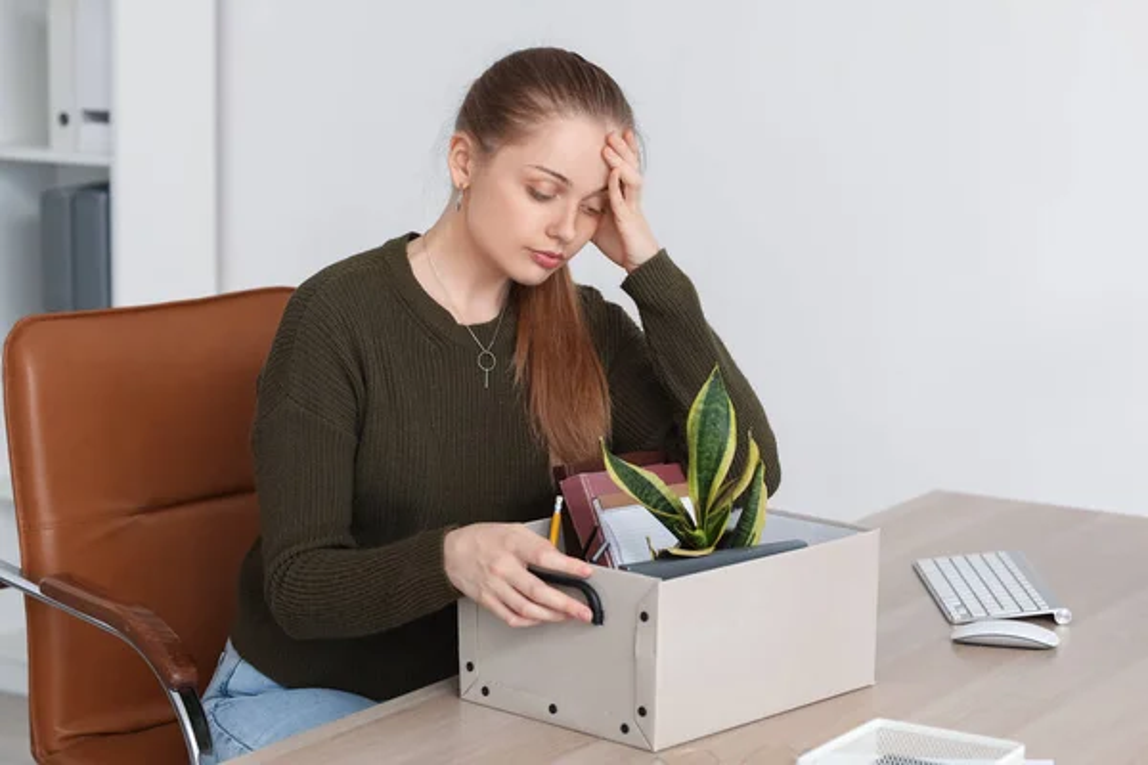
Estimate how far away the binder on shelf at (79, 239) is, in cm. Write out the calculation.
Opposite edges: (74, 185), (78, 310)
Real span ≈ 25.8 cm
Span in the image = sqrt((78 - 74)^2 + (310 - 185)^2) = 125 px
Focal length ≈ 1710 px
Depth = focal length * real span / span in the image = 1710 * 25.8 / 125 = 352.9 cm
